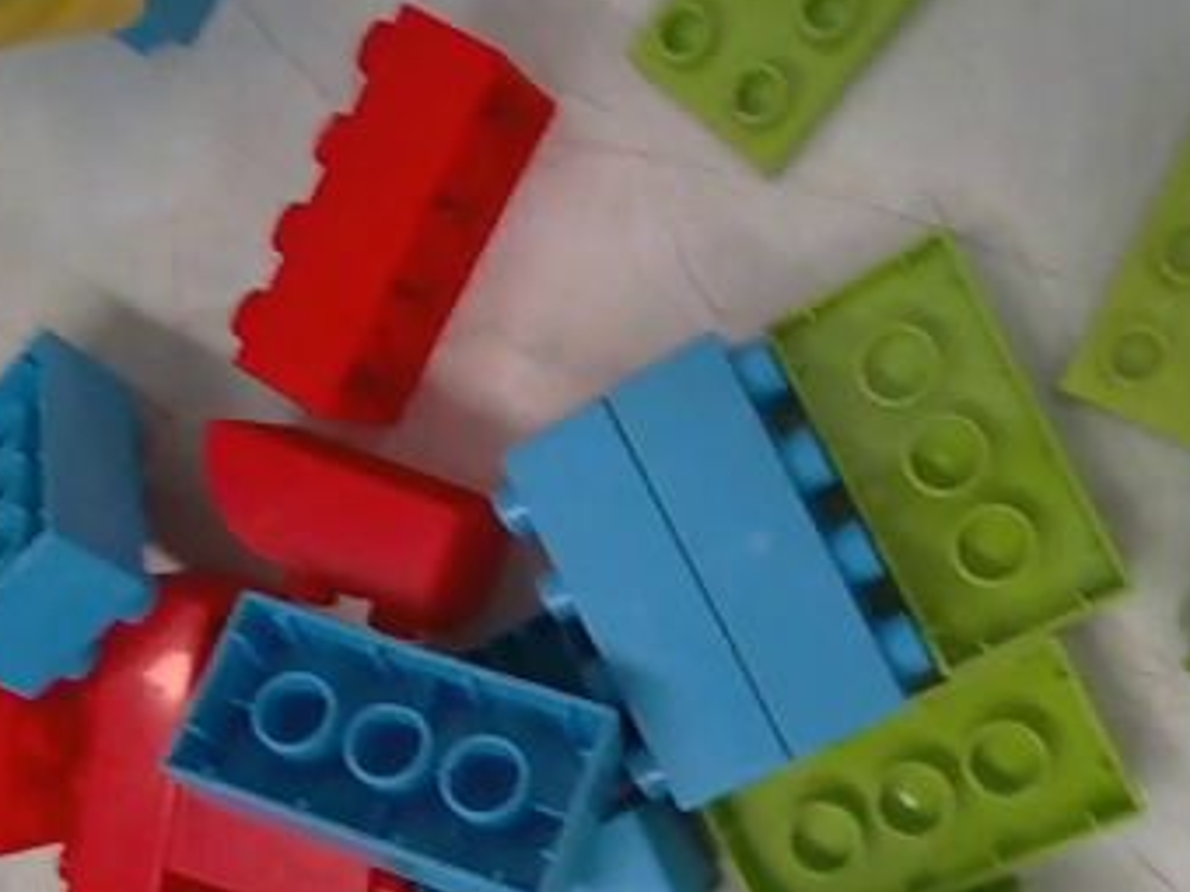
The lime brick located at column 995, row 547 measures 3.2 centimetres across.
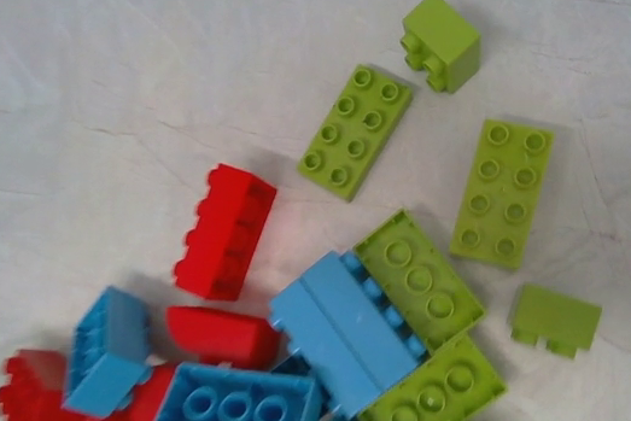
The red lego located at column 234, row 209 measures 3.2 centimetres across.
